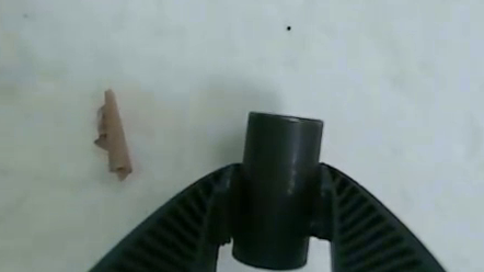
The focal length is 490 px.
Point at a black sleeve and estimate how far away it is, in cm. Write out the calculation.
Pixel: (283, 148)
Opposite edges: (268, 269), (288, 117)
Apparent size = √((288 - 268)² + (269 - 117)²) = 153 px
Real size ≈ 3.6 cm
Depth = focal length × real size / apparent size = 490 × 3.6 / 153 = 11.5 cm
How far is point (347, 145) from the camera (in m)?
0.132
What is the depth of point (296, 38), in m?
0.127
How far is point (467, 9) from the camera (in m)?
0.131
